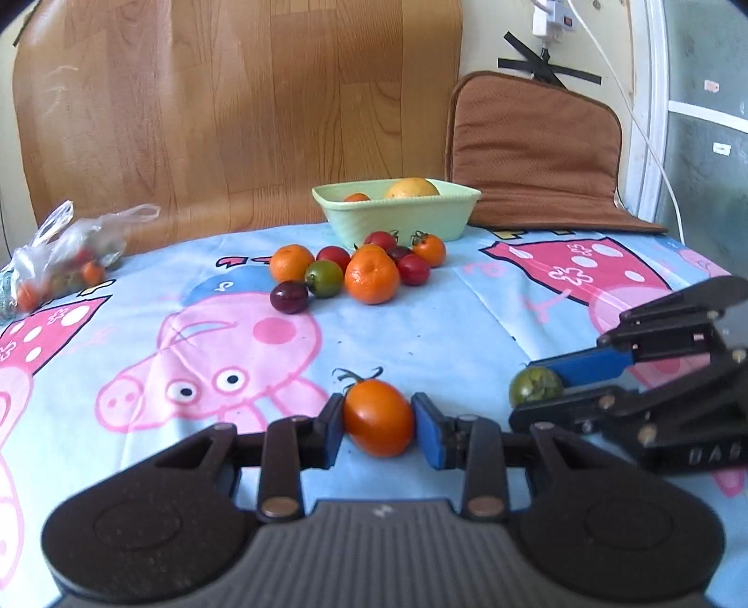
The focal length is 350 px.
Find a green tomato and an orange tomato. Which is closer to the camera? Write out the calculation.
Green tomato: pixel (533, 383), depth ≈ 15.3 cm
Orange tomato: pixel (429, 248), depth ≈ 29.5 cm
Compare the depths: 15.3 < 29.5
Closer: green tomato
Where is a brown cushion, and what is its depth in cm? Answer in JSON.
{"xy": [536, 146], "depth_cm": 48.8}
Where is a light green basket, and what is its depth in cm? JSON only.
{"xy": [442, 216], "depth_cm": 34.6}
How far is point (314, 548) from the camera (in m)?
0.046
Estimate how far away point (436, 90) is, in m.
0.436
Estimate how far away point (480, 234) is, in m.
0.385
